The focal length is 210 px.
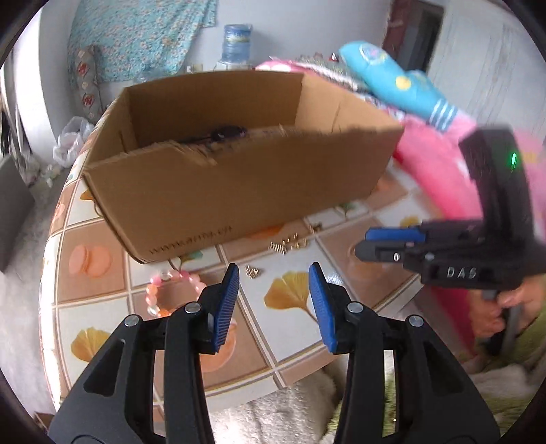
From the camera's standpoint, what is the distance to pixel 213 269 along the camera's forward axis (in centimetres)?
18.3

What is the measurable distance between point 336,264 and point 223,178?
142 millimetres

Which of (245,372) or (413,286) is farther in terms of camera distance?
(413,286)

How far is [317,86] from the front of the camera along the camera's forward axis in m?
0.300

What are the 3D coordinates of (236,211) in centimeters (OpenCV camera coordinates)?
(-3.2, -0.5, 17.6)

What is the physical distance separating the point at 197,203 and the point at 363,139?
0.158m

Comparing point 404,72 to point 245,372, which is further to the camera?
point 404,72

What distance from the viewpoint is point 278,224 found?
0.225 meters

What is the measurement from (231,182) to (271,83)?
10.30 inches

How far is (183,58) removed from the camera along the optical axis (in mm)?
1345

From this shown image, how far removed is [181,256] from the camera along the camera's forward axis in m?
0.185

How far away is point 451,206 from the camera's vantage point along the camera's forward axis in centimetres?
28.8

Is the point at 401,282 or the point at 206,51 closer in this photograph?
the point at 401,282

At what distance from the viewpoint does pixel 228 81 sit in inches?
10.90

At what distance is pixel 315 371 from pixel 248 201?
0.153 metres

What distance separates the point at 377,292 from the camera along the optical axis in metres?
0.189

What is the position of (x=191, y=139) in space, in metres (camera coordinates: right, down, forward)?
(-0.134, -0.125, 0.305)

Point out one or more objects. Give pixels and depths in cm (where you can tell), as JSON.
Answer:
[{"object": "water bottle", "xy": [235, 44]}, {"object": "brown cardboard box", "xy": [239, 184], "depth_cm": 15.3}, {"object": "dark watch", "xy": [225, 132], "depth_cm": 31.1}, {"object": "pink bead bracelet", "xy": [154, 290]}, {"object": "tiled table", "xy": [290, 336], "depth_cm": 15.3}]
